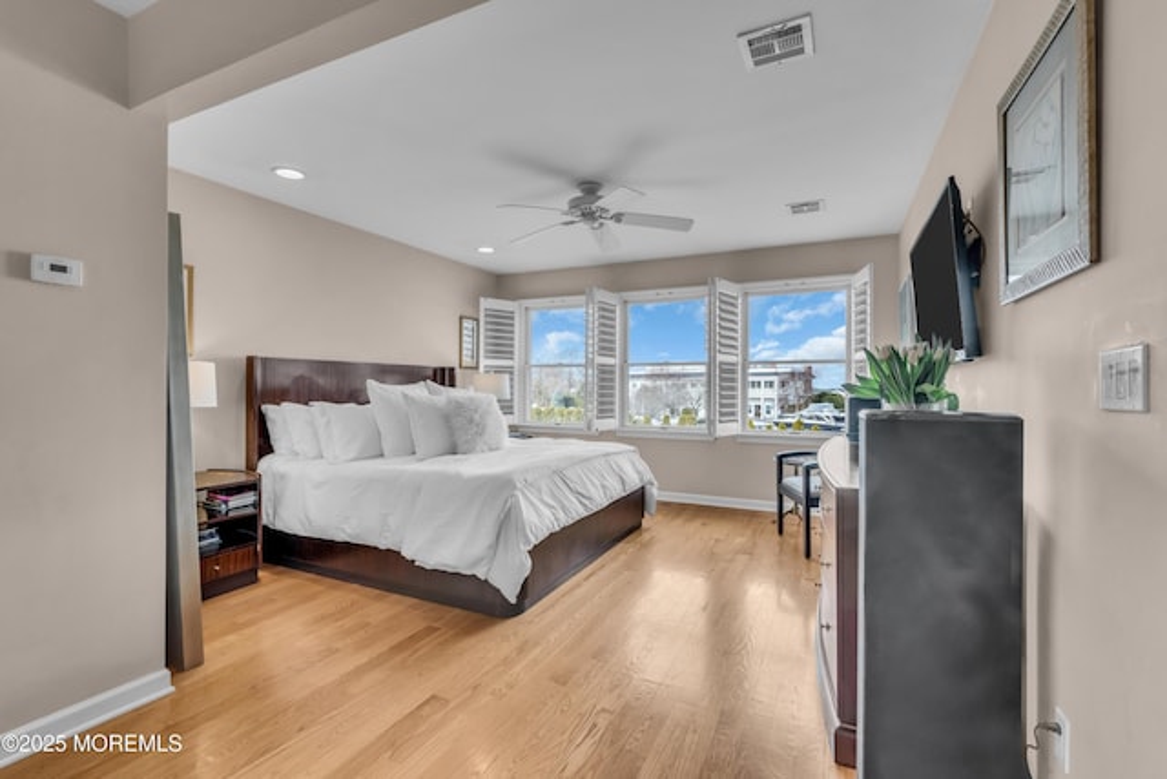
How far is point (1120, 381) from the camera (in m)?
1.056
